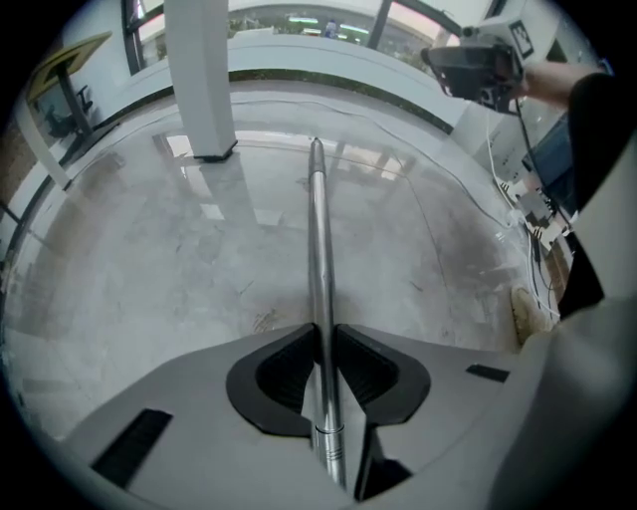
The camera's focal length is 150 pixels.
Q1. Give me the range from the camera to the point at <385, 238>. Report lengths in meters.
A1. About 0.159 meters from the camera.

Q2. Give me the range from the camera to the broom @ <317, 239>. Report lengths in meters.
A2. About 0.139 meters from the camera.

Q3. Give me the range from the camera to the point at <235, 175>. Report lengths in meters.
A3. About 0.162 meters from the camera.

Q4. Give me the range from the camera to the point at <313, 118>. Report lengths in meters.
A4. About 0.293 meters from the camera.

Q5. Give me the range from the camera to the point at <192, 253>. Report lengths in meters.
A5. About 0.112 meters from the camera.

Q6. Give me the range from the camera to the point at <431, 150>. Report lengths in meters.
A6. About 0.362 meters from the camera.

